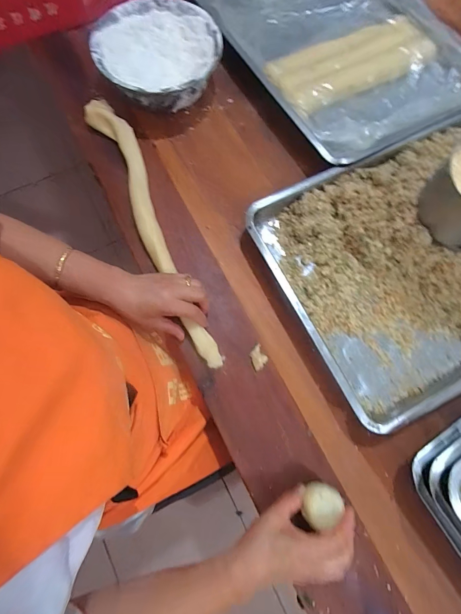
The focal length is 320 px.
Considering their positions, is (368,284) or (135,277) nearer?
(135,277)

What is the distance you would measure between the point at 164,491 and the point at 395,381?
1.264ft

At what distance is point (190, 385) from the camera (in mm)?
543

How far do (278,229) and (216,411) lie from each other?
318mm

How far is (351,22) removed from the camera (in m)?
0.693

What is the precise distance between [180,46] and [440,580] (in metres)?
0.975

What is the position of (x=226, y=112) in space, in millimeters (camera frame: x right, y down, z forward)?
(-8, -390, 633)

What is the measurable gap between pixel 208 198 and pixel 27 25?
52.2 cm

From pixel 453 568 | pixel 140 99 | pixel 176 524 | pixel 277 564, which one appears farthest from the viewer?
pixel 176 524

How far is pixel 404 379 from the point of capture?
484mm

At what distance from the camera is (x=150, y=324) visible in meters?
0.462

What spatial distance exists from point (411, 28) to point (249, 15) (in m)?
0.338

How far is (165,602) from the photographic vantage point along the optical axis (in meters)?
0.343

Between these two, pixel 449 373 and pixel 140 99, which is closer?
pixel 449 373

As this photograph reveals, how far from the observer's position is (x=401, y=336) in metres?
0.504

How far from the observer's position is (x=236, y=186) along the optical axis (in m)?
0.581

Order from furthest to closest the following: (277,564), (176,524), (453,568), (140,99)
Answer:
(176,524), (140,99), (453,568), (277,564)

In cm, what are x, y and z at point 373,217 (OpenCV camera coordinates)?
(22.5, -14.1, 49.8)

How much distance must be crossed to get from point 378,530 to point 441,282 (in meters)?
0.365

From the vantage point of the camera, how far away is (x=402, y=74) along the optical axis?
634 mm

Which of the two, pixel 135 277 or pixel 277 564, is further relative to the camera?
pixel 135 277

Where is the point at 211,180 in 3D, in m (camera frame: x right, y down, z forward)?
(-0.035, -0.235, 0.587)

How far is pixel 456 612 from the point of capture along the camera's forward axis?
0.415m
